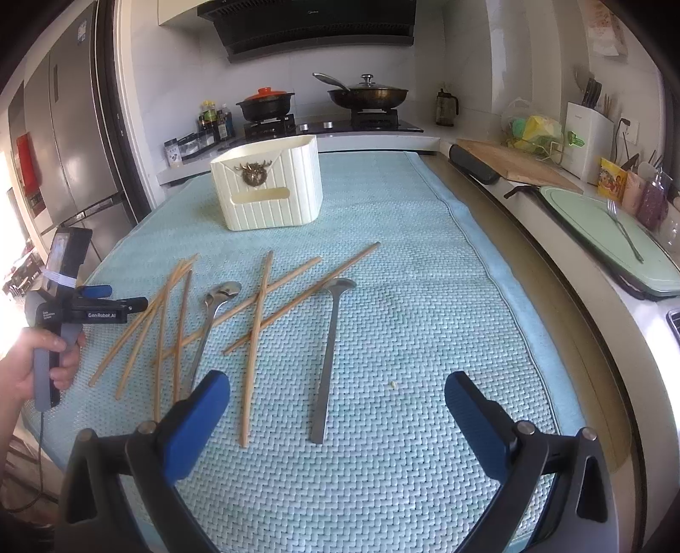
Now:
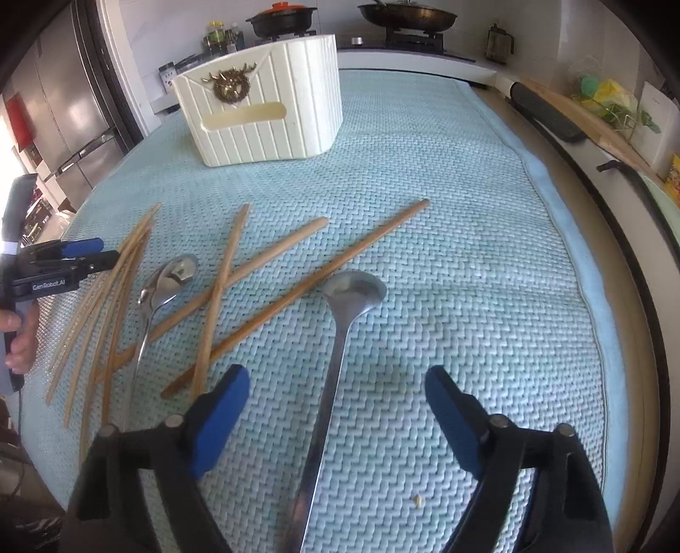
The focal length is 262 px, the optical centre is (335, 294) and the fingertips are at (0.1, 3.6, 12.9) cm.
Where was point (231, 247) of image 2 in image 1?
[265, 273]
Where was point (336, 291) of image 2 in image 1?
[330, 286]
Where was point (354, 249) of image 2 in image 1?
[337, 271]
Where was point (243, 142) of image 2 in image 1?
[260, 214]
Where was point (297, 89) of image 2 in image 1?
[297, 179]
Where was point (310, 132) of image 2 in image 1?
[304, 208]
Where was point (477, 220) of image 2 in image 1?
[411, 249]
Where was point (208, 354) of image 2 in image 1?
[259, 325]
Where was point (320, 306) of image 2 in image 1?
[322, 298]
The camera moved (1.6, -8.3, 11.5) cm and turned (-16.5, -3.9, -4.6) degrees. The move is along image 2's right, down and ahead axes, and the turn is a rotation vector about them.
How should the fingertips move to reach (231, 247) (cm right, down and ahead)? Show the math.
Same point in image 1: (265, 273)
Lens distortion: small
Corrected for the turn = (265, 273) rotated by (16.5, 3.9, 4.6) degrees = (285, 189)
Shift in y = 189 − 247 = -58 px
Pixels from centre = 189 − 294 = -105 px
Depth = (focal length × move down − pixels from centre × move ahead) / shift = (262 × (-8.3) − (-105) × 11.5) / (-58) = (-2174.6 − (-1207.5)) / (-58) = -967.1 / (-58) = 16.7 cm
Right of the camera ≈ -7.1 cm
Down from the camera ≈ -3.2 cm
Offset = (right, down, depth) − fingertips = (-7.1, -3.2, 16.7) − (0.1, 3.6, 12.9) = (-7.2, -6.8, 3.8) cm
Between the fingers? no
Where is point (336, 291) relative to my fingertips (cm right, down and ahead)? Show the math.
Same point in image 1: (330, 286)
Lens distortion: small
Corrected for the turn = (330, 286) rotated by (16.5, 3.9, 4.6) degrees = (352, 208)
Shift in y = 208 − 291 = -83 px
Pixels from centre = 208 − 294 = -86 px
Depth = (focal length × move down − pixels from centre × move ahead) / shift = (262 × (-8.3) − (-86) × 11.5) / (-83) = (-2174.6 − (-989)) / (-83) = -1185.6 / (-83) = 14.3 cm
Right of the camera = (x − centre x) × depth / focal length = (336 − 335) × 14.3 / 262 = 0.1 cm
Down from the camera = (y − centre y) × depth / focal length = (291 − 294) × 14.3 / 262 = -0.2 cm
Offset = (right, down, depth) − fingertips = (0.1, -0.2, 14.3) − (0.1, 3.6, 12.9) = (0.0, -3.8, 1.4) cm
Between the fingers? no
